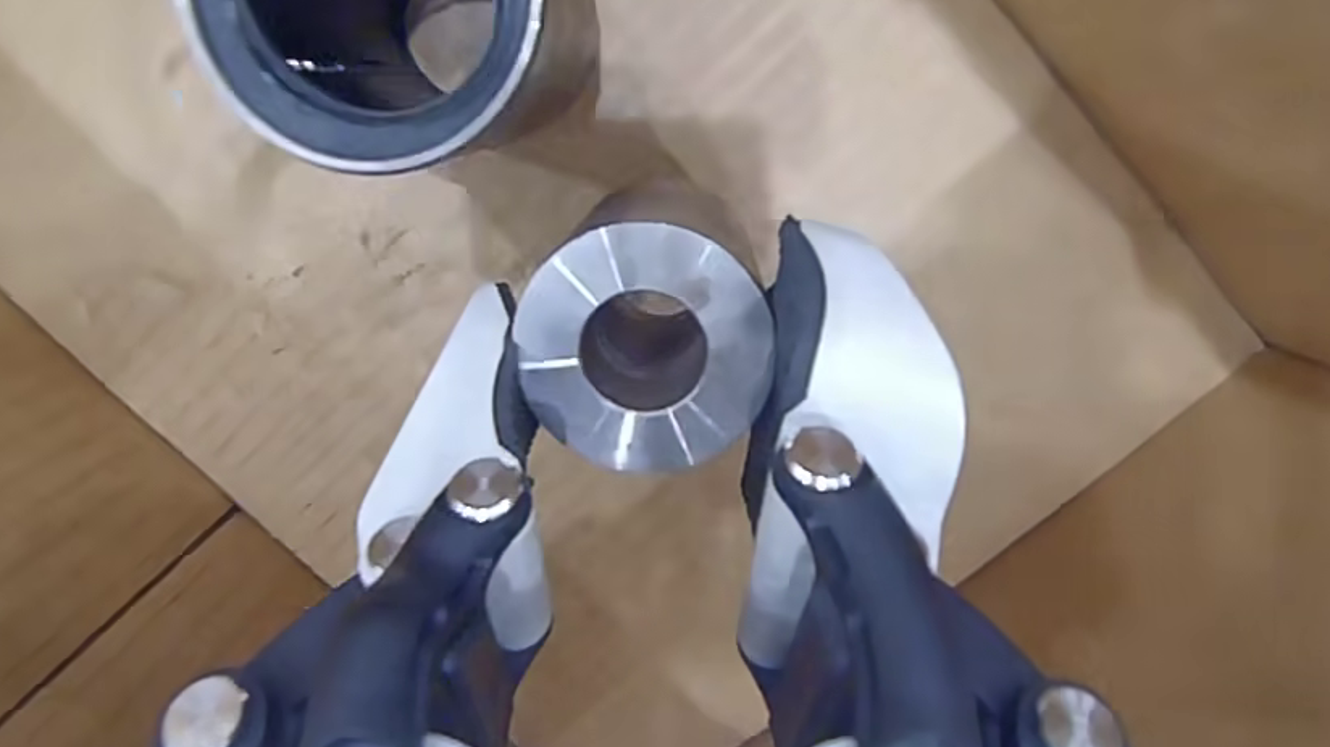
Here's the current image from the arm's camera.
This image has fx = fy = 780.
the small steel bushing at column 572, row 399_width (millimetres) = 36
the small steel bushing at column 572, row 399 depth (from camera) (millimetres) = 105
